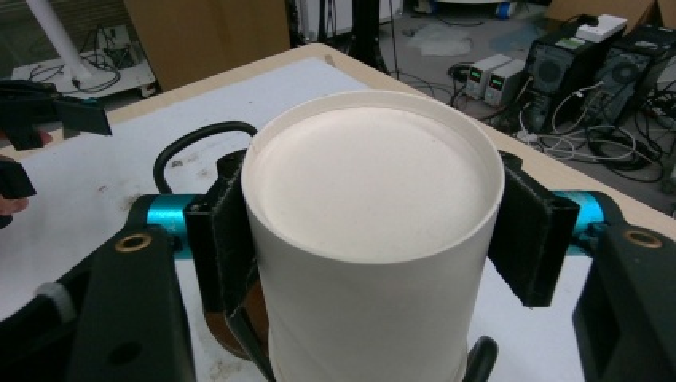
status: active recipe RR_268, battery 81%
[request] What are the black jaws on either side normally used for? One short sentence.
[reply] They grip and hold objects so they can be picked up or moved.
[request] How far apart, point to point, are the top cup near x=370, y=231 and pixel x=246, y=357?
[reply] about 20.3 cm
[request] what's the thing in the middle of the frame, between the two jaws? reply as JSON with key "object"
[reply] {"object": "white paper cup, upside down"}
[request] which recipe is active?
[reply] RR_268
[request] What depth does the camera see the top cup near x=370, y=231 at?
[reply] about 7.3 cm
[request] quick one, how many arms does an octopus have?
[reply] Eight
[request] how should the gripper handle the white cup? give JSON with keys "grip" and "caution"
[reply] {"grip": "light, even squeeze on both sides", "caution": "too much force could crush the thin wall"}
